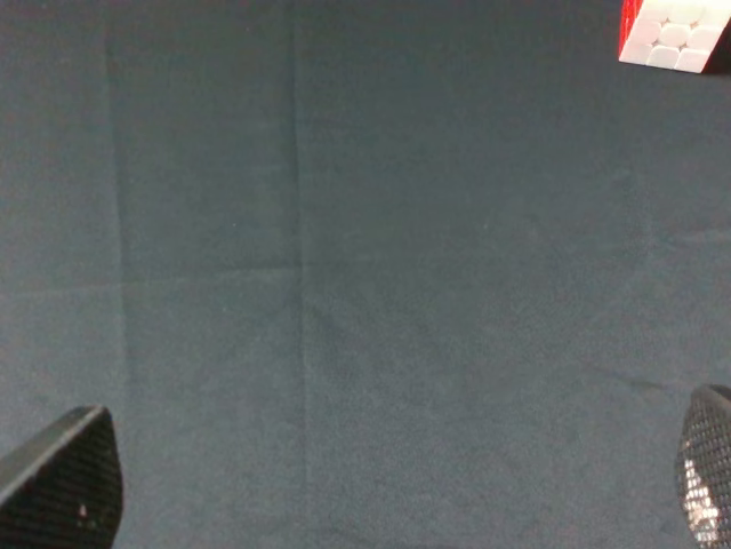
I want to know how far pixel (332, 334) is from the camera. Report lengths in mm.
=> 390 mm
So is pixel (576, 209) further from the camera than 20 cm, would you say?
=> yes
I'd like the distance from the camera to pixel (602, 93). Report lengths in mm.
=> 471 mm
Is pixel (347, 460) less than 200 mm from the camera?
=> no
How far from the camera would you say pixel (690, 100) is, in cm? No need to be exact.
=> 47 cm
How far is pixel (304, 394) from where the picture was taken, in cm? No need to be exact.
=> 37 cm
